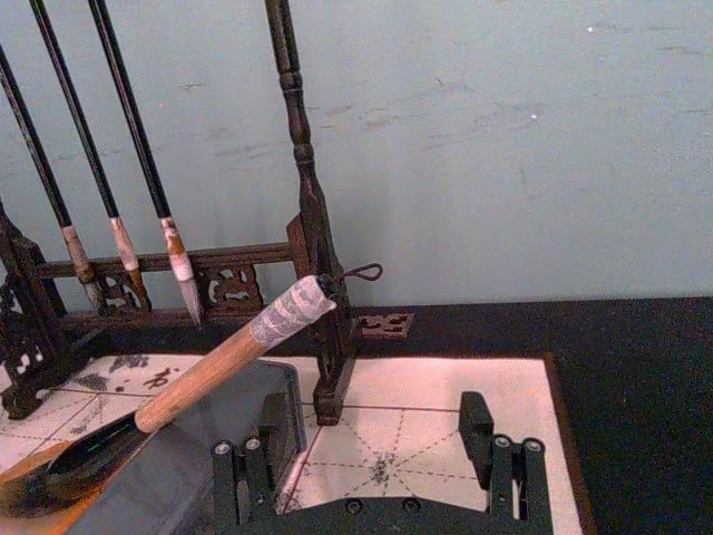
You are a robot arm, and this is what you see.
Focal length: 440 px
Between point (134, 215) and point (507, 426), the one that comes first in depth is point (507, 426).
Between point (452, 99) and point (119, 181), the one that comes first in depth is point (452, 99).
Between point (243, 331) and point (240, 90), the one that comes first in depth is point (243, 331).
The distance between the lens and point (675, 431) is 0.233 m.
